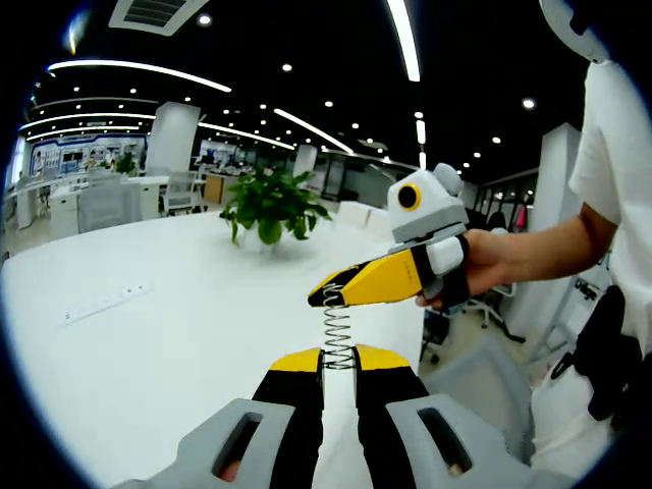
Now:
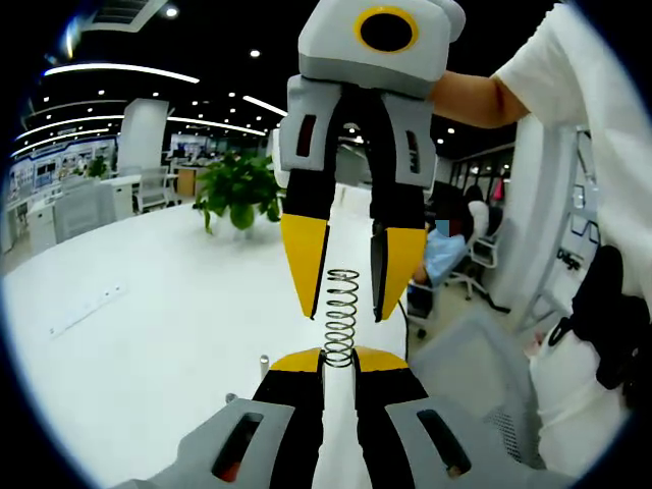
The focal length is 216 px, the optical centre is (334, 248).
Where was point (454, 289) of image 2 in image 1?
[471, 317]
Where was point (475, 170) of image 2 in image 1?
[499, 196]
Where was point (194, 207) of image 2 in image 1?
[221, 216]
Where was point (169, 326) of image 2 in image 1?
[190, 329]
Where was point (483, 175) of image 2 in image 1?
[507, 201]
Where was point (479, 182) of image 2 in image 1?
[502, 209]
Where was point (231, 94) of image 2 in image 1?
[263, 106]
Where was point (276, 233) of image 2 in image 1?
[301, 251]
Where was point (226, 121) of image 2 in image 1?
[256, 132]
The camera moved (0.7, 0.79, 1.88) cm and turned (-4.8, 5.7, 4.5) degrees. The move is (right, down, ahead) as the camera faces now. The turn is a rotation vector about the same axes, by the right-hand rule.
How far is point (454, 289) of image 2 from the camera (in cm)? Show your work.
Match in image 1: (471, 317)
Lens distortion: too large to triangulate
Estimated depth ~ 229.9 cm
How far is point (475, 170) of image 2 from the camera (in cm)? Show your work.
Match in image 1: (499, 196)
Lens distortion: too large to triangulate
Estimated depth ~ 426.2 cm
